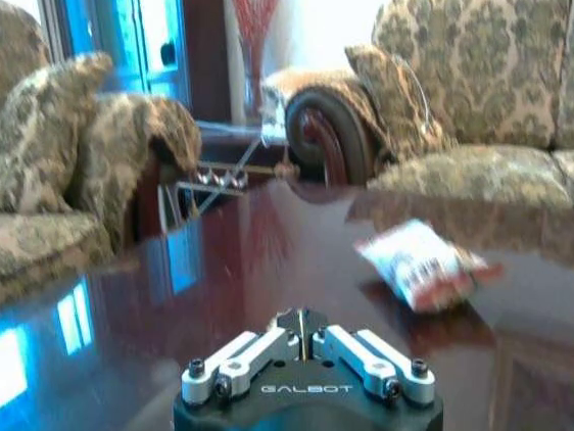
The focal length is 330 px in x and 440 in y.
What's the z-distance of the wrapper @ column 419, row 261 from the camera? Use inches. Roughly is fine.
Around 11 in

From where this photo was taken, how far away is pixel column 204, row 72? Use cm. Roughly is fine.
Around 224 cm

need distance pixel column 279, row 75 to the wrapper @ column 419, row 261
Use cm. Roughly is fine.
Around 158 cm

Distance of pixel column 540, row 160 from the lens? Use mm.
Around 1074 mm

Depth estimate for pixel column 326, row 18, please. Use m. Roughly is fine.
Around 1.98 m

